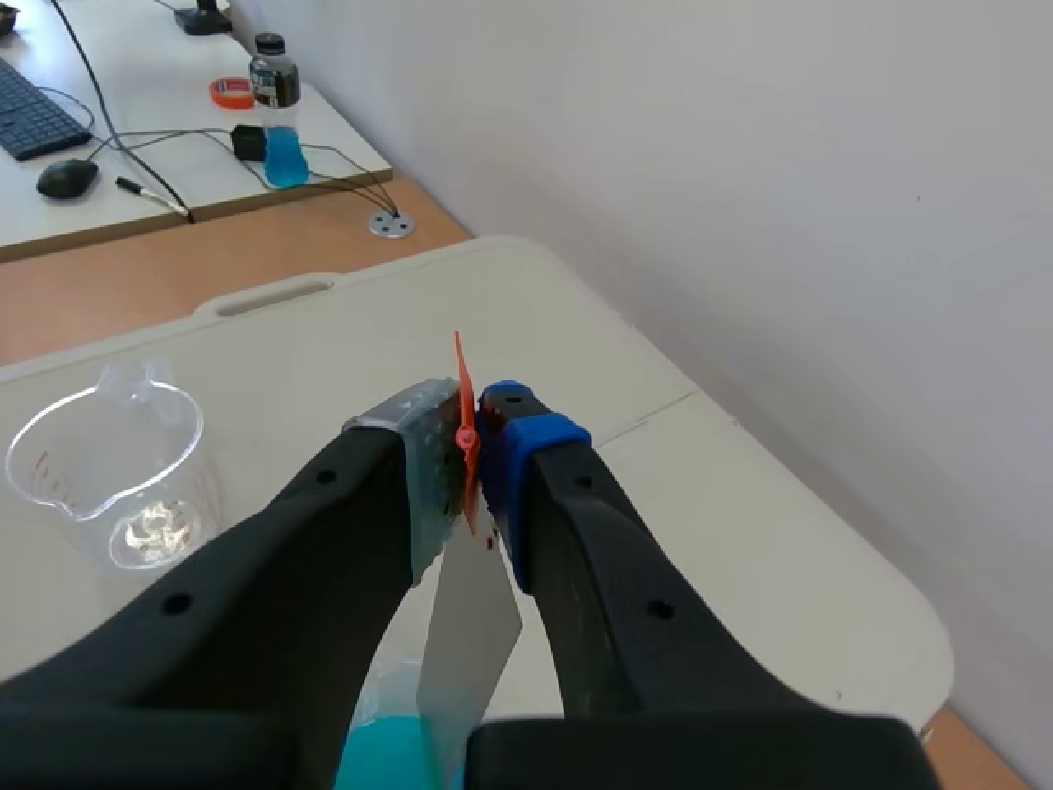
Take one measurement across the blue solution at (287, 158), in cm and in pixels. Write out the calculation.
Real size ~ 9.0 cm
Edges: (287, 127), (287, 186)
Apparent size = 186 - 127 = 59 px
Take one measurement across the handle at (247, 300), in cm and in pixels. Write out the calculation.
Real size ~ 12.5 cm
Edges: (195, 315), (337, 275)
Apparent size = sqrt((337 - 195)**2 + (315 - 275)**2) = 148 px
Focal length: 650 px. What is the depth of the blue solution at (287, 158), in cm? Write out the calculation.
Depth = focal length * real size / apparent size = 650 * 9.0 / 59 = 99.2 cm
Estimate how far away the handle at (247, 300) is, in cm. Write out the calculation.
Depth = focal length * real size / apparent size = 650 * 12.5 / 148 = 54.9 cm
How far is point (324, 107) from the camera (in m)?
1.226
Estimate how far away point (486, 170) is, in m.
0.944
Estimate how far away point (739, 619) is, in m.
0.422
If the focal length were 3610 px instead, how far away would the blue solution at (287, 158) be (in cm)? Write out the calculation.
Depth = focal length * real size / apparent size = 3610 * 9.0 / 59 = 550.7 cm
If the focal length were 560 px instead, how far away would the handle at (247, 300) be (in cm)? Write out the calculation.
Depth = focal length * real size / apparent size = 560 * 12.5 / 148 = 47.3 cm
